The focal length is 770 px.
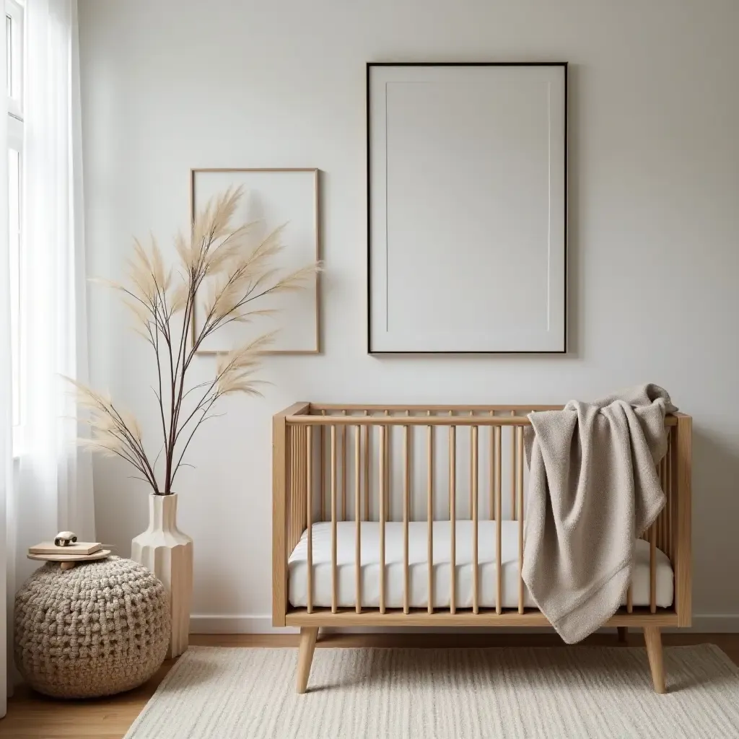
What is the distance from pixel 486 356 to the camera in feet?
8.43

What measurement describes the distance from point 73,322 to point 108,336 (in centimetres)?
20

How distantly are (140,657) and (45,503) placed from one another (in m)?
0.54

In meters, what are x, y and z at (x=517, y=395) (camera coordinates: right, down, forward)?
(0.50, 0.09, 2.57)

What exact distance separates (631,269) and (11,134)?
1961 mm

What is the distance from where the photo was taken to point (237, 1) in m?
2.54

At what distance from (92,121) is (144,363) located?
83cm

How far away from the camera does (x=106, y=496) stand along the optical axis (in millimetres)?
2600

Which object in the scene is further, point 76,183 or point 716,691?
point 76,183

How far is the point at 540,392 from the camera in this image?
8.43 ft

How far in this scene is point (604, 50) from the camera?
252 centimetres

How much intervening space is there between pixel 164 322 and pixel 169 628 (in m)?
0.97

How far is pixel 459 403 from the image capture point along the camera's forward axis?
102 inches

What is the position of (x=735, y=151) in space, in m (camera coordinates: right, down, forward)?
(1.20, -0.72, 2.52)

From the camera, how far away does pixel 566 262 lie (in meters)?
2.53

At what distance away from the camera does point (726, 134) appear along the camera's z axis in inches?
99.0

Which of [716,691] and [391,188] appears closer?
[716,691]

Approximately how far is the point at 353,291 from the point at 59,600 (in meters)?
1.28

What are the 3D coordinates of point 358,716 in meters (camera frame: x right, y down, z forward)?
(-0.03, 0.87, 1.92)

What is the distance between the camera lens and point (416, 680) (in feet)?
7.04

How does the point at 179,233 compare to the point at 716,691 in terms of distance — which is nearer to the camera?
the point at 716,691
